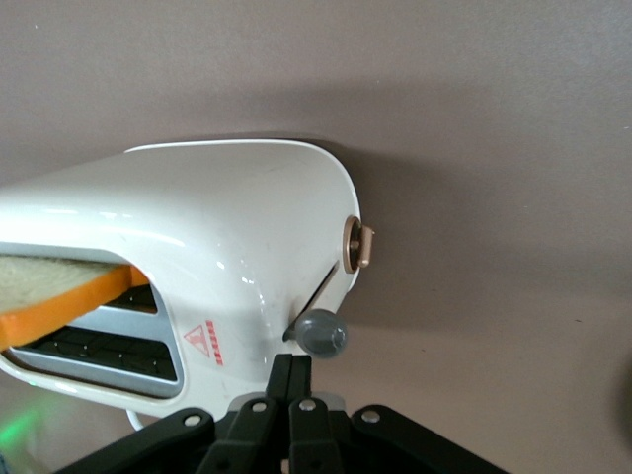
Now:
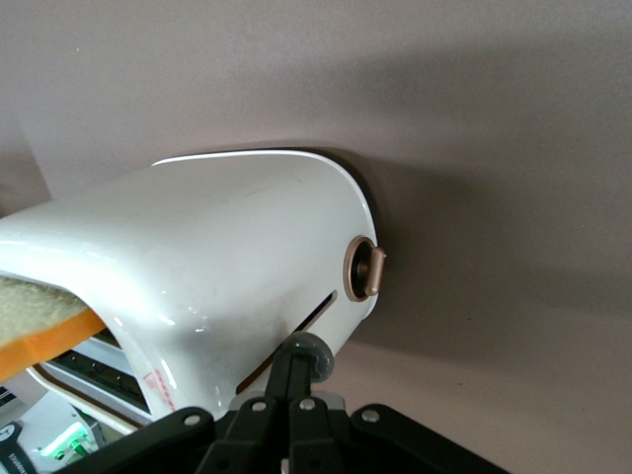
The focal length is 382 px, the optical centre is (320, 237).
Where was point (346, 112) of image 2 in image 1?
[335, 108]
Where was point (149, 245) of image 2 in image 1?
[201, 206]
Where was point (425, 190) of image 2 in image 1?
[402, 178]
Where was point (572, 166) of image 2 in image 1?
[520, 158]
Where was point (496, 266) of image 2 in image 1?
[459, 242]
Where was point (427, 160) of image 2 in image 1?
[406, 152]
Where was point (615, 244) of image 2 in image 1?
[550, 220]
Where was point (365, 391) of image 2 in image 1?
[336, 369]
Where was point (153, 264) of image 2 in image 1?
[210, 221]
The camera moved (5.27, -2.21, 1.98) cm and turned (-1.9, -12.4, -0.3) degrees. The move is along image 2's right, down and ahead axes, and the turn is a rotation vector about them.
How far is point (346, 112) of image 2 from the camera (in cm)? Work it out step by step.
Same point in image 1: (335, 108)
Lens distortion: small
Corrected for the turn = (335, 108) rotated by (1.9, 12.4, 0.3) degrees = (421, 89)
Parallax in x = 421 - 346 = 75 px
Pixels from centre = 421 - 320 = 101 px
Depth = (focal length · move right - pixels from centre · move ahead) / parallax = (382 · 5.27 - 101 · 1.98) / 75 = (2013.14 - 199.98) / 75 = 1813.16 / 75 = 24.2 cm
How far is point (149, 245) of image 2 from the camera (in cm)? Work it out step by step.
Same point in image 1: (201, 206)
Lens distortion: small
Corrected for the turn = (201, 206) rotated by (1.9, 12.4, 0.3) degrees = (287, 194)
Parallax in x = 287 - 149 = 138 px
Pixels from centre = 287 - 320 = -33 px
Depth = (focal length · move right - pixels from centre · move ahead) / parallax = (382 · 5.27 - (-33) · 1.98) / 138 = (2013.14 - (-65.34)) / 138 = 2078.48 / 138 = 15.1 cm
